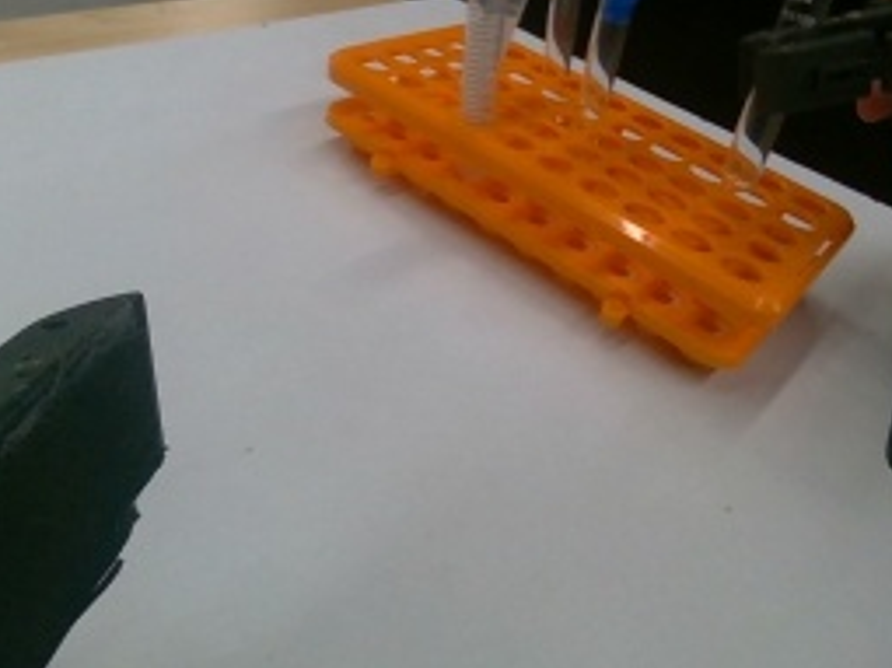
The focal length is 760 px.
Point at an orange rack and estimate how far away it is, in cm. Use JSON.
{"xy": [694, 250], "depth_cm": 31.2}
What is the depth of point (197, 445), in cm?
23.9
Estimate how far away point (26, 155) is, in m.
0.341
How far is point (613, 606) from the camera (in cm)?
22.6
